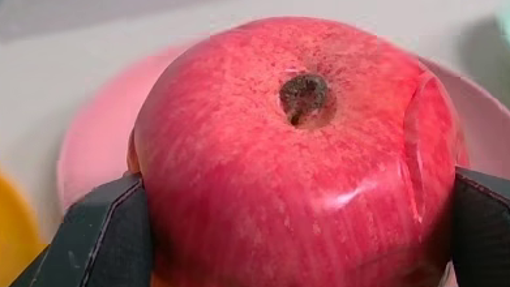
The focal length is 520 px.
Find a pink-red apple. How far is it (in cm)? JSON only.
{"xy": [299, 191], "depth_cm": 8.4}
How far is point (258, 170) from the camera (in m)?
0.085
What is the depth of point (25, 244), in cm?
17.9
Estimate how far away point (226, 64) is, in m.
0.104
